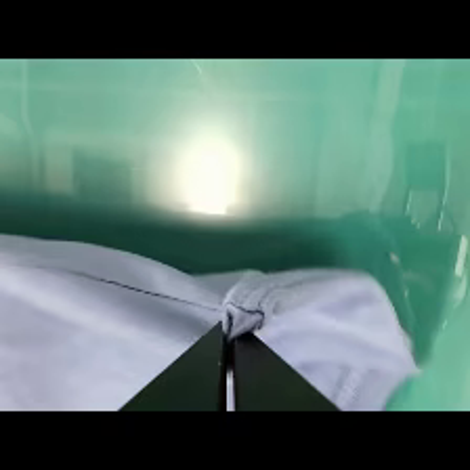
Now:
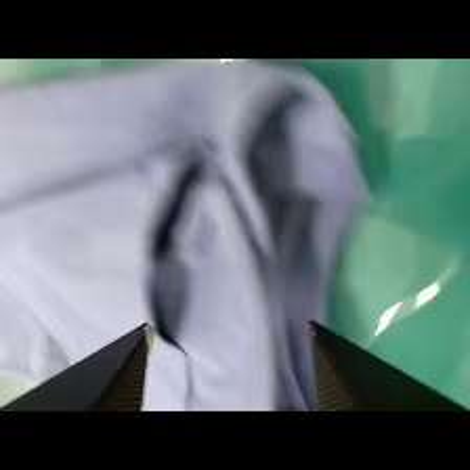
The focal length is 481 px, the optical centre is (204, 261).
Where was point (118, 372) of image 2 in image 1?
on the gripper
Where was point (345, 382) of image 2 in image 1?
on the gripper
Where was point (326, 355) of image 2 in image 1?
on the gripper
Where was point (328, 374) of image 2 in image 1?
on the gripper
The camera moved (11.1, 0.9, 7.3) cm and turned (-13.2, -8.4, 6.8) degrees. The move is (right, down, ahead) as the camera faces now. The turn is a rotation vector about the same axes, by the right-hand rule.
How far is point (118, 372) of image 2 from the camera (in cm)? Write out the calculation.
Match in image 1: it moves with the camera, so can't triangulate
Depth by eye ~ 12.7 cm
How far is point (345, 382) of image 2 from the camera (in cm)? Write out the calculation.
Match in image 1: it moves with the camera, so can't triangulate
Depth by eye ~ 13.6 cm
